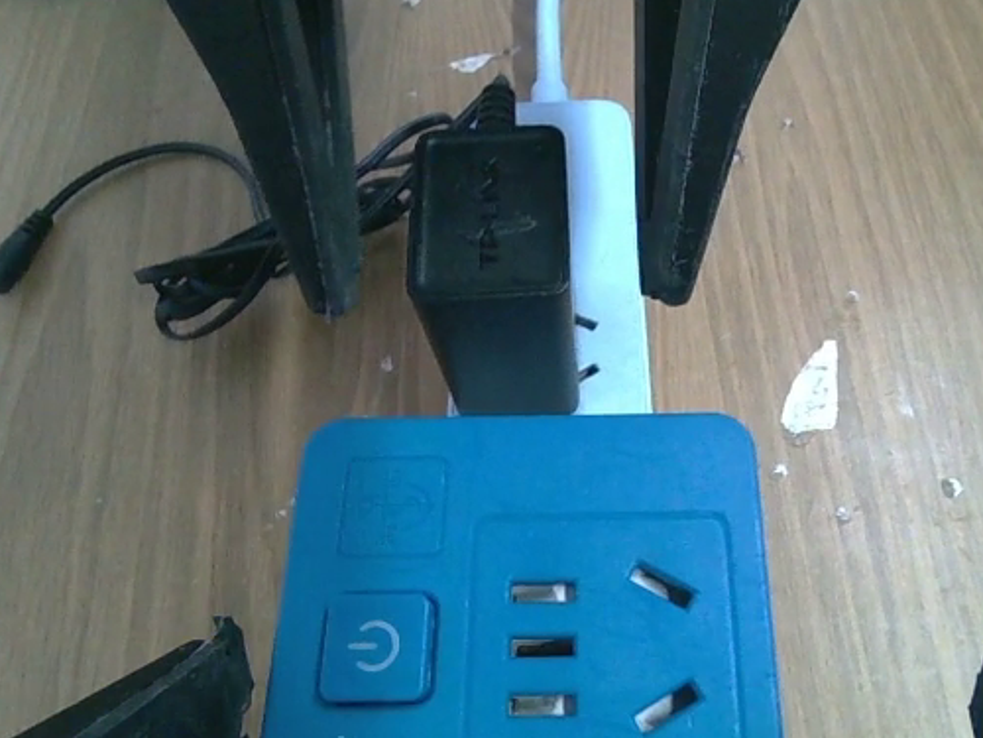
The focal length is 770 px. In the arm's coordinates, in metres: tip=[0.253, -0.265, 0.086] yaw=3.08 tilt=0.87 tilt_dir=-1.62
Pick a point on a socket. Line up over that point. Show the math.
Socket: at (527, 670)
Going straight down, the gripper lands at: (606, 684)
Gap right in the picture ≈ -0.008 m
Gap up in the picture ≈ 0.001 m
Picture right, in the arm's axes = (cos(yaw), sin(yaw)) = (cos(3.08), sin(3.08)) = (-0.998, 0.062)
Picture up, in the arm's axes = (-sin(yaw), cos(yaw)) = (-0.062, -0.998)
Move = gap right × picture right + gap up × picture up = -0.008 × (-0.998, 0.062) + 0.001 × (-0.062, -0.998) = (0.008, -0.001) m
Target = tip + move = (0.253, -0.265) + (0.008, -0.001) = (0.261, -0.266) m
Distance to move = √(0.008² + (-0.001)²) = 0.008 m
Lined up before the move (within 0.02 m)? 0.008 < 0.02, so yes
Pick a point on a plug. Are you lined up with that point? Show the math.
Plug: at (488, 237)
Going straight down, the gripper lands at: (606, 684)
Gap right in the picture ≈ -0.017 m
Gap up in the picture ≈ 0.068 m
Picture right, in the arm's axes = (cos(yaw), sin(yaw)) = (cos(3.08), sin(3.08)) = (-0.998, 0.062)
Picture up, in the arm's axes = (-sin(yaw), cos(yaw)) = (-0.062, -0.998)
Move = gap right × picture right + gap up × picture up = -0.017 × (-0.998, 0.062) + 0.068 × (-0.062, -0.998) = (0.013, -0.069) m
Target = tip + move = (0.253, -0.265) + (0.013, -0.069) = (0.266, -0.334) m
Distance to move = √(0.013² + (-0.069)²) = 0.070 m
Lined up (within 0.02 m)? 0.070 ≥ 0.02, so no
